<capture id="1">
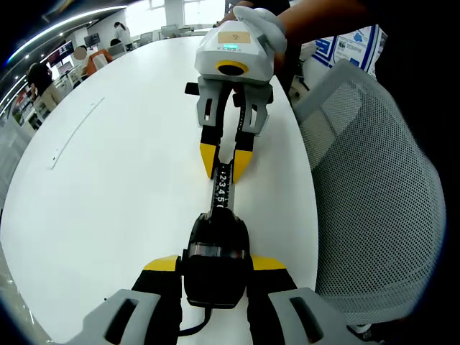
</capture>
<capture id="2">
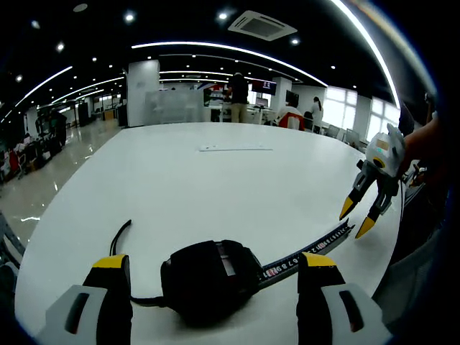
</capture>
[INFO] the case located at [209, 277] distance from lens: 87 millimetres
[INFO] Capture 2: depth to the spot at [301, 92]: 5623 millimetres
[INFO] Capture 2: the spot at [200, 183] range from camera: 332 millimetres
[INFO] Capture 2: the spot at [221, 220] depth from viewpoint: 243 millimetres
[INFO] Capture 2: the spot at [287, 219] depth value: 249 millimetres
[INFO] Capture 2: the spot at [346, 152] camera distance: 810 millimetres
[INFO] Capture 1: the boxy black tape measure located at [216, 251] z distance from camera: 84 millimetres
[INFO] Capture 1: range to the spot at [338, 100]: 228 millimetres
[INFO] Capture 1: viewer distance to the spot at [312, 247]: 169 millimetres
